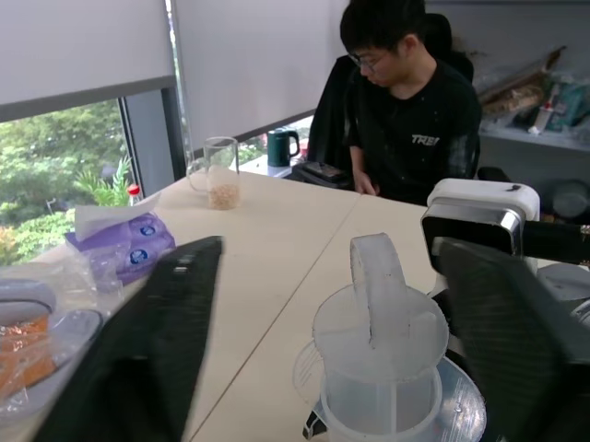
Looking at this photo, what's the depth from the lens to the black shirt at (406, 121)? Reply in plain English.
The camera is 0.993 m from the black shirt at (406, 121).

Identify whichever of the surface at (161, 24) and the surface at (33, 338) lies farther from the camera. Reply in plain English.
Farther: the surface at (161, 24)

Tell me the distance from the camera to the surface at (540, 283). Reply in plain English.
0.071 m from the camera.

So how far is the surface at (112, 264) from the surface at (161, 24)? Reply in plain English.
0.706 m

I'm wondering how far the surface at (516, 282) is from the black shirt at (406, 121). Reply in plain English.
Roughly 1.000 m.

